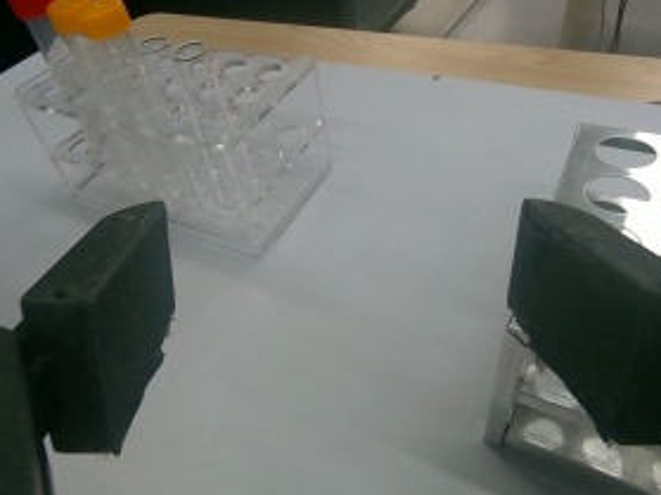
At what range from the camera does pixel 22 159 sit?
368 mm

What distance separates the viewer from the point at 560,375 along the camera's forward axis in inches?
3.54

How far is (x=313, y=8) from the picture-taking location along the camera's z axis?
4.731 ft

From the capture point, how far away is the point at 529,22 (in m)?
1.921

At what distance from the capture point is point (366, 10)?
162.5 cm

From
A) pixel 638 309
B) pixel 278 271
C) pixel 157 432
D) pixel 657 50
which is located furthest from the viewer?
pixel 657 50

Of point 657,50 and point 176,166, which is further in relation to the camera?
point 657,50

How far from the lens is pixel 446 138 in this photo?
32.3 centimetres

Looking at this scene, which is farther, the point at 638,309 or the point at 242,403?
the point at 242,403

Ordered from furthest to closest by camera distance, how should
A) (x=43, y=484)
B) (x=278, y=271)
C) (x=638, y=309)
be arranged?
(x=278, y=271) → (x=638, y=309) → (x=43, y=484)

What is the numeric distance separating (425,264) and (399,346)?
5.0cm

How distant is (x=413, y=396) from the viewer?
8.19 inches

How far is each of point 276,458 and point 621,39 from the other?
199.6 centimetres

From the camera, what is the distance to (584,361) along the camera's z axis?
0.276 ft

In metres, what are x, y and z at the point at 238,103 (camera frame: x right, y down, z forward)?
(-0.045, -0.070, 0.248)

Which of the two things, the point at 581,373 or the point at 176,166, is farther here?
the point at 176,166

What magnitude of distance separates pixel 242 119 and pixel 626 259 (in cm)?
18.5

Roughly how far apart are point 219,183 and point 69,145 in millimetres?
122

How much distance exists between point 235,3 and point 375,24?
557mm

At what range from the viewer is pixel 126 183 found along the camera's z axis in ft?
1.016

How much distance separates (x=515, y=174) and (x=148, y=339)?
25.4 cm

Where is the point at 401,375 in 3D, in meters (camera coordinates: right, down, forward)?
(0.029, 0.053, 0.215)

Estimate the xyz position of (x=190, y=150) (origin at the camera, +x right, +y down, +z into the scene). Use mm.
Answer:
(-68, -47, 247)
